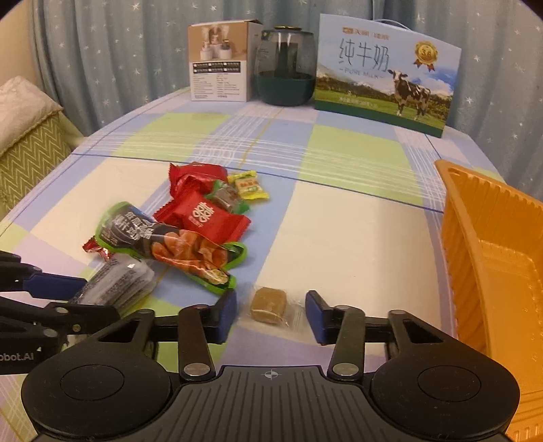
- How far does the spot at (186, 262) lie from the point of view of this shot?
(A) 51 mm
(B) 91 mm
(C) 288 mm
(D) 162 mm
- D
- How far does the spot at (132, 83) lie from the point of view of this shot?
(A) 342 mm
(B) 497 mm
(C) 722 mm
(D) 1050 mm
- C
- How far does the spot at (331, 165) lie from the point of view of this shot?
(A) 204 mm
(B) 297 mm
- B
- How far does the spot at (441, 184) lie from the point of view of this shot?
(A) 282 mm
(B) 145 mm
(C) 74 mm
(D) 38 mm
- A
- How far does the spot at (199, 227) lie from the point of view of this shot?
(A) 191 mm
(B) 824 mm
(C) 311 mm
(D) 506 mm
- A
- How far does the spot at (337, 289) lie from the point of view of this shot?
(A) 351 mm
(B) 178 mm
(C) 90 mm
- B
